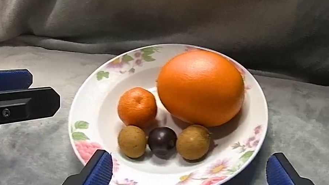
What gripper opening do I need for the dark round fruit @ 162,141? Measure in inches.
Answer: The dark round fruit @ 162,141: about 0.9 inches.
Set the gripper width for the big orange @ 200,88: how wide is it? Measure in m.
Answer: 0.076 meters wide.
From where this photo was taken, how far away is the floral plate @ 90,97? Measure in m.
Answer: The depth is 0.210 meters.
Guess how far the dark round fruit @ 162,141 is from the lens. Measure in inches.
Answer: Depth: 7.0 inches.
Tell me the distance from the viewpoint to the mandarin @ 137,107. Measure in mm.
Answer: It's 191 millimeters away.
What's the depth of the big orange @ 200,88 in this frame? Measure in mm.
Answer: Looks like 173 millimeters.
